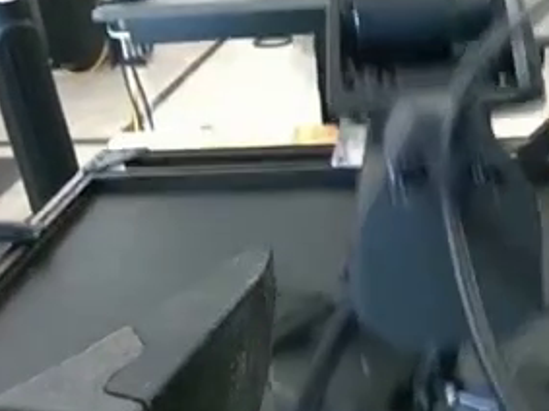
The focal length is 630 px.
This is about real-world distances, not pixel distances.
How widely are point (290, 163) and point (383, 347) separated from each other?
20.33 inches

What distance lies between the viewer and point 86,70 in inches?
177.79

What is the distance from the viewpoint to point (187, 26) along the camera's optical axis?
103.5 cm

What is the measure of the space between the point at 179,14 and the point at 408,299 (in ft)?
3.007

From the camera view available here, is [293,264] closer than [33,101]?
Yes

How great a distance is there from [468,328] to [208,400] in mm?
139

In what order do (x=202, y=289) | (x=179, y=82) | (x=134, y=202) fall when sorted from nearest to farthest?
(x=202, y=289) < (x=134, y=202) < (x=179, y=82)

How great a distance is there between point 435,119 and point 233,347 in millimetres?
118

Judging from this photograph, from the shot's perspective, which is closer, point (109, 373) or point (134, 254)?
point (109, 373)

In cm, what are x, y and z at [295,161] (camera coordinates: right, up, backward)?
(2.8, 5.3, -75.1)

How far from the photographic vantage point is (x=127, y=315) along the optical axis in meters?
0.549

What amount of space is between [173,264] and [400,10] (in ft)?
1.360

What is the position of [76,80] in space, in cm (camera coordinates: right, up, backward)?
(-127.4, 82.6, -426.4)

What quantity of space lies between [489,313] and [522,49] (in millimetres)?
108

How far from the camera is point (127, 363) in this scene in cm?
7.0

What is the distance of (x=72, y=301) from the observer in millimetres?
577

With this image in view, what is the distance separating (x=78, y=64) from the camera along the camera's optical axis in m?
4.529

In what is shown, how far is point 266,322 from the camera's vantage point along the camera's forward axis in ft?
0.325

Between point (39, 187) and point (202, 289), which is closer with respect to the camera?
point (202, 289)

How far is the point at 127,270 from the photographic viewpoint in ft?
2.002

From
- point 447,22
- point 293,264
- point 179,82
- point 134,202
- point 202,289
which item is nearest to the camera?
point 202,289

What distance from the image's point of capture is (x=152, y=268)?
0.608 metres

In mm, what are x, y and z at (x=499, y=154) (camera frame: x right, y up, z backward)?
(68, 16, -183)
